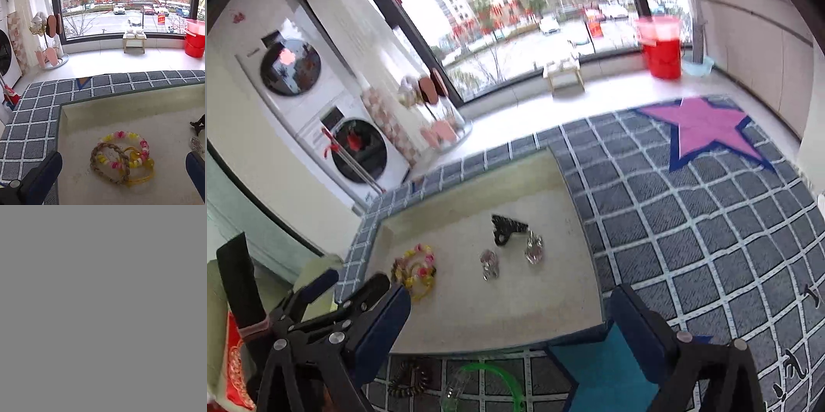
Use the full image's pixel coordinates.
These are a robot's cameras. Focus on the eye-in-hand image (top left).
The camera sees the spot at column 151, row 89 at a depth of 250 millimeters.
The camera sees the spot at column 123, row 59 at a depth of 1606 millimeters.
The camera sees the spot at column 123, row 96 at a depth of 249 millimeters.
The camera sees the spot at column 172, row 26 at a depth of 1648 millimeters.
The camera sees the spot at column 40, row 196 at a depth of 70 millimeters.
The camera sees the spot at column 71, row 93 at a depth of 320 millimeters.
